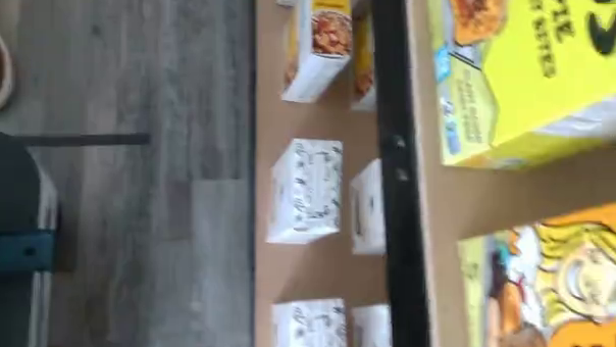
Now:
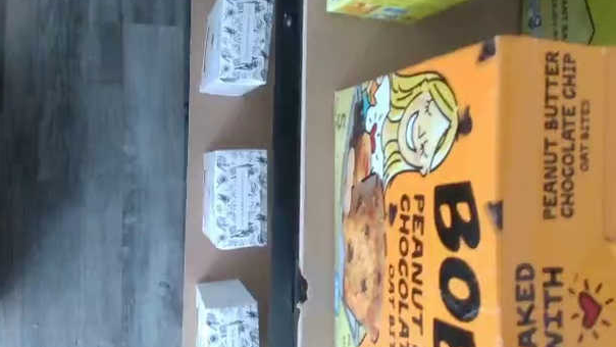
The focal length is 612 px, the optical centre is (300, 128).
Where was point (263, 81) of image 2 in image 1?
[336, 228]
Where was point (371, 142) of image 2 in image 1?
[520, 292]
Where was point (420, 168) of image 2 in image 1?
[593, 317]
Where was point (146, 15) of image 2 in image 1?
[212, 172]
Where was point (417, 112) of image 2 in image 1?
[580, 262]
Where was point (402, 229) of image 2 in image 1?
out of view
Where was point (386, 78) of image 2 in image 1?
[527, 227]
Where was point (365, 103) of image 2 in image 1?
[504, 253]
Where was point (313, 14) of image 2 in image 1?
[430, 168]
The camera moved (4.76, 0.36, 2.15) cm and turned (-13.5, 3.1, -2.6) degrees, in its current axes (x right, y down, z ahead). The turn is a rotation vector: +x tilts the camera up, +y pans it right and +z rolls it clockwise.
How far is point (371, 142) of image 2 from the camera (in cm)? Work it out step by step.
Match in image 1: (520, 292)
Lens distortion: small
With the camera's turn undone = (520, 292) rotated by (13.5, -3.1, 2.6) degrees = (472, 151)
Shift in x = 472 − 371 = 101 px
Pixels from centre = 472 − 300 = 172 px
Depth = (focal length × move right − pixels from centre × move ahead) ÷ shift = (612 × 4.76 − 172 × 2.15) ÷ 101 = (2913.12 − 369.8) ÷ 101 = 2543.32 ÷ 101 = 25.2 cm
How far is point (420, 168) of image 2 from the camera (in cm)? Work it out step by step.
Match in image 1: (593, 317)
Lens distortion: small
With the camera's turn undone = (593, 317) rotated by (13.5, -3.1, 2.6) degrees = (536, 176)
Shift in x = 536 − 420 = 116 px
Pixels from centre = 536 − 300 = 236 px
Depth = (focal length × move right − pixels from centre × move ahead) ÷ shift = (612 × 4.76 − 236 × 2.15) ÷ 116 = (2913.12 − 507.4) ÷ 116 = 2405.72 ÷ 116 = 20.7 cm
